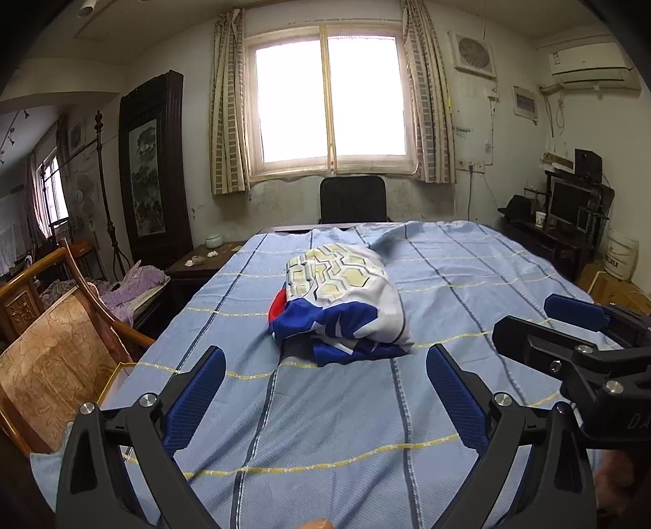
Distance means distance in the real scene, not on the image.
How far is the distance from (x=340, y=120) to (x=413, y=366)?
5.285ft

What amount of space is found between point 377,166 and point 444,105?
0.626 metres

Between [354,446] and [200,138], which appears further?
[200,138]

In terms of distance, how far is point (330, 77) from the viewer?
1281 mm

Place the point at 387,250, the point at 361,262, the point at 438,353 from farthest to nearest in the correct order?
the point at 387,250 > the point at 361,262 > the point at 438,353

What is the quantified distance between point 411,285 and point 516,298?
0.241 metres

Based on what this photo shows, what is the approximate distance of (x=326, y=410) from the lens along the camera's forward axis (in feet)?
0.822

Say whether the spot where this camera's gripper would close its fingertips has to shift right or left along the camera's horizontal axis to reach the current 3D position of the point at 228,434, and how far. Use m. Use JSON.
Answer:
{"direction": "left", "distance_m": 0.106}

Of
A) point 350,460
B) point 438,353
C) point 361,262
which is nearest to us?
point 438,353

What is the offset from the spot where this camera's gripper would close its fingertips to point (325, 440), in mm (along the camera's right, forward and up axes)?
(-2, 83, -131)

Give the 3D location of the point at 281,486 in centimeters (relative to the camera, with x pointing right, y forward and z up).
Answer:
(-4.1, 16.5, -19.1)

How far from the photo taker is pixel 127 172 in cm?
140.1

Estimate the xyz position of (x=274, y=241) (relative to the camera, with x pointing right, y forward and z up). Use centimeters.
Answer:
(-17.6, 80.9, 11.5)

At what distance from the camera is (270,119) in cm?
148.3

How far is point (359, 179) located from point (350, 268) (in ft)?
4.245

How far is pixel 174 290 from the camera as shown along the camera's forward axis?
147.9cm

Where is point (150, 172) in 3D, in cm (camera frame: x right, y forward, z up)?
(-132.2, 140.5, 77.8)

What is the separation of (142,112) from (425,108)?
2.020m

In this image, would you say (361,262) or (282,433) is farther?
(361,262)

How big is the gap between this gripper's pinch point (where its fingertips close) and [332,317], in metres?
0.185

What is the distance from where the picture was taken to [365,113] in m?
1.400

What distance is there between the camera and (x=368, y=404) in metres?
0.254

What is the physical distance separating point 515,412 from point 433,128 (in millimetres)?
1596

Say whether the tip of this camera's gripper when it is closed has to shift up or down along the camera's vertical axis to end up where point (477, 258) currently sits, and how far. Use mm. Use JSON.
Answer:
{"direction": "up", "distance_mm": 84}

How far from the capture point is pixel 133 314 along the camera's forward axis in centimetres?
113.6

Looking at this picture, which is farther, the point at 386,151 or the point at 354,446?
the point at 386,151

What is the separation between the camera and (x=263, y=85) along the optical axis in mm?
1354
